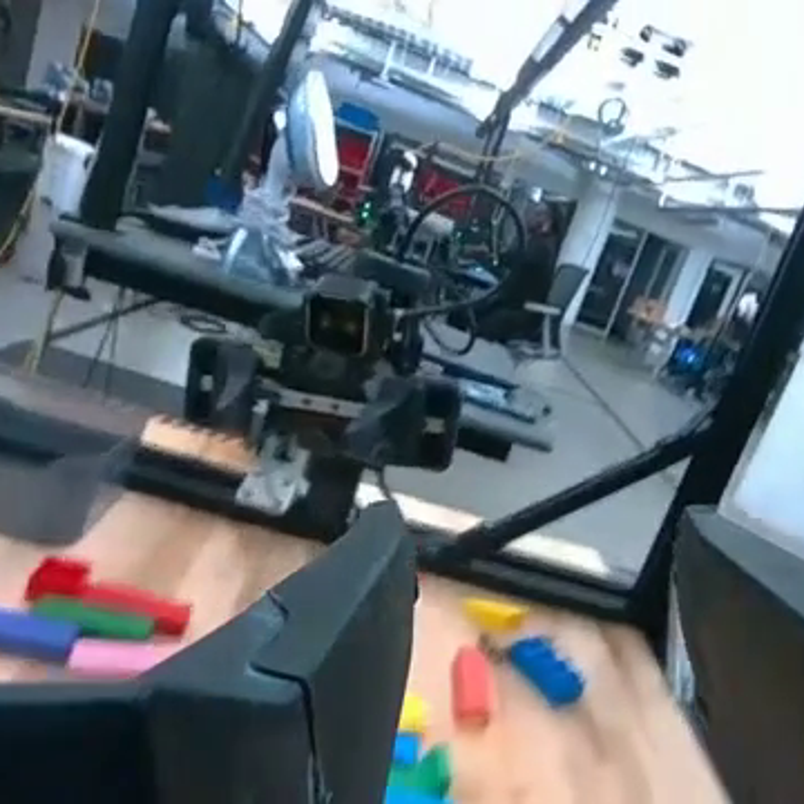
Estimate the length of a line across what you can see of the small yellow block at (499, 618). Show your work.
Actual size ≈ 5.7 cm
Edges: (465, 611), (524, 623)
Size in pixels = √((524 - 465)² + (623 - 611)²) = 60 px
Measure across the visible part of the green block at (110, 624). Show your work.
Actual size ≈ 8.0 cm
Edges: (32, 605), (153, 636)
Size in pixels = √((153 - 32)² + (636 - 605)²) = 125 px
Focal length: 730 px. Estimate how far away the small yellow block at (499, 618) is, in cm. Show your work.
Distance = focal length · actual size / size in pixels = 730 · 5.7 / 60 = 69.3 cm
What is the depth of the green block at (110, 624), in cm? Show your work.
Distance = focal length · actual size / size in pixels = 730 · 8.0 / 125 = 46.7 cm
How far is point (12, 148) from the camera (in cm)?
405.3
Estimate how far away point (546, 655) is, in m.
0.627
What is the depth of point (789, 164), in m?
4.688
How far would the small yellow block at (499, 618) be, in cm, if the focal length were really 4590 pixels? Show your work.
Distance = focal length · actual size / size in pixels = 4590 · 5.7 / 60 = 436.1 cm
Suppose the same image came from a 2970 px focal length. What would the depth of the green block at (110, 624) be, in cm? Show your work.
Distance = focal length · actual size / size in pixels = 2970 · 8.0 / 125 = 190.1 cm
